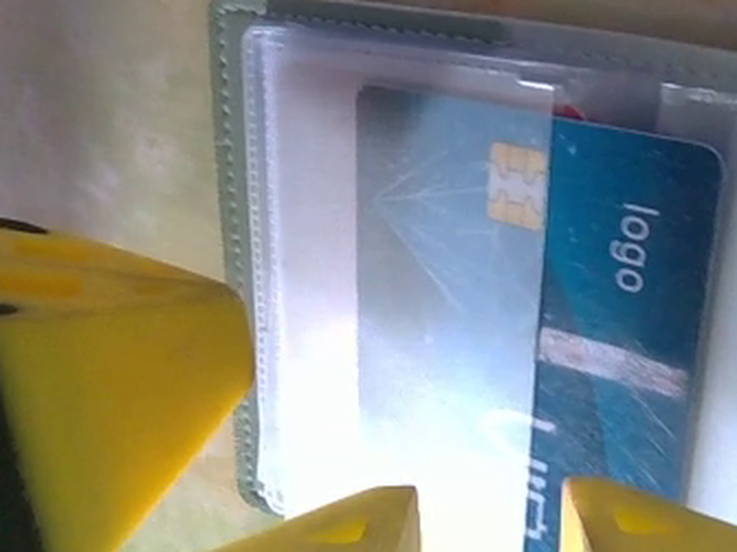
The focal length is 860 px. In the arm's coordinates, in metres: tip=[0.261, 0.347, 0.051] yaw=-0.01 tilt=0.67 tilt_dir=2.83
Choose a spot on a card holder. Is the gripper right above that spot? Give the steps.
Card holder: at (234, 100)
Where the gripper would land: (614, 417)
Gap right in the image ≈ -0.072 m
Gap up in the image ≈ 0.038 m
Image right, in the arm's axes = (cos(yaw), sin(yaw)) = (cos(-0.01), sin(-0.01)) = (1.000, -0.010)
Image up, in the arm's axes = (-sin(yaw), cos(yaw)) = (0.010, 1.000)
Move = gap right × image right + gap up × image up = -0.072 × (1.000, -0.010) + 0.038 × (0.010, 1.000) = (-0.072, 0.039) m
Goal = tip + move = (0.261, 0.347) + (-0.072, 0.039) = (0.189, 0.386) m
Distance to move = √((-0.072)² + 0.039²) = 0.082 m
Lined up (within 0.02 m)? 0.082 ≥ 0.02, so no
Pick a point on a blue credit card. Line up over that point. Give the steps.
Blue credit card: at (628, 319)
Where the gripper would land: (614, 417)
Gap right in the image ≈ 0.002 m
Gap up in the image ≈ 0.014 m
Image right, in the arm's axes = (cos(yaw), sin(yaw)) = (cos(-0.01), sin(-0.01)) = (1.000, -0.010)
Image up, in the arm's axes = (-sin(yaw), cos(yaw)) = (0.010, 1.000)
Move = gap right × image right + gap up × image up = 0.002 × (1.000, -0.010) + 0.014 × (0.010, 1.000) = (0.002, 0.014) m
Goal = tip + move = (0.261, 0.347) + (0.002, 0.014) = (0.263, 0.361) m
Distance to move = √(0.002² + 0.014²) = 0.014 m
Lined up already (within 0.02 m)? 0.014 < 0.02, so yes
